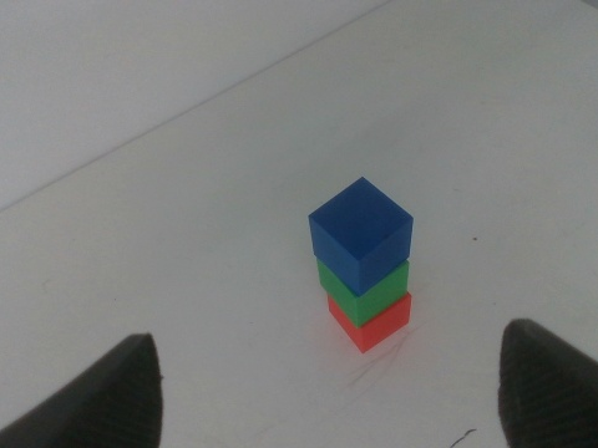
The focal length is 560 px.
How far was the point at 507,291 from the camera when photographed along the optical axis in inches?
19.39

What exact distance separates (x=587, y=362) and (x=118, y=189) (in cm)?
60.2

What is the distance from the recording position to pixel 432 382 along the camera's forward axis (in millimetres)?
457

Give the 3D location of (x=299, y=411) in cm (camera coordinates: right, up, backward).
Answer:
(0.1, -15.4, -46.2)

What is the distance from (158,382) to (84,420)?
1.31 inches

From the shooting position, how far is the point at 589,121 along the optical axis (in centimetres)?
58.8

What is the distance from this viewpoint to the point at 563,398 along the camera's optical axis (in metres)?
0.088

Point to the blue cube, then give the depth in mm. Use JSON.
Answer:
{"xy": [360, 230], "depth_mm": 366}

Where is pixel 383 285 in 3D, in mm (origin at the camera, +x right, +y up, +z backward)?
(60, -44, -402)

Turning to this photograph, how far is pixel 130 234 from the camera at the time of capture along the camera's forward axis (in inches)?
23.56

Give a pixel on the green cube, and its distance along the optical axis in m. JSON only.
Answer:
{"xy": [381, 296], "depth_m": 0.415}

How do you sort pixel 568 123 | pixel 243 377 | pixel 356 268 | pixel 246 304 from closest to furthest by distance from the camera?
pixel 356 268 → pixel 243 377 → pixel 246 304 → pixel 568 123

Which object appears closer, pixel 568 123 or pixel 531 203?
pixel 531 203

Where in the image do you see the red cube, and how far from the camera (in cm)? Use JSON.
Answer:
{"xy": [373, 322], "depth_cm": 43.7}

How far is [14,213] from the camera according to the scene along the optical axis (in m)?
0.640

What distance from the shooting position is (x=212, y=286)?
54.6 cm

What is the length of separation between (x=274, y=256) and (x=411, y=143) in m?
0.197

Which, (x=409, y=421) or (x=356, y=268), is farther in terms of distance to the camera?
(x=409, y=421)

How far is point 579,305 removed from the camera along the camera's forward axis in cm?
47.5

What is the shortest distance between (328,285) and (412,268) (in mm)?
122
